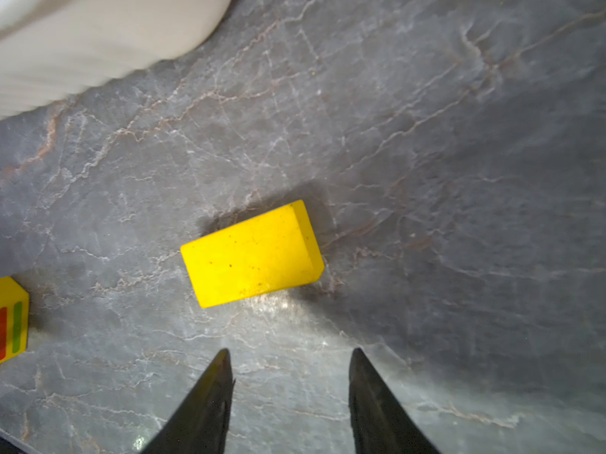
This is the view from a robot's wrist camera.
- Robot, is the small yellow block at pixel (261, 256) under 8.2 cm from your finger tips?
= Yes
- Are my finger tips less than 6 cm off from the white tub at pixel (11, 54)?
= No
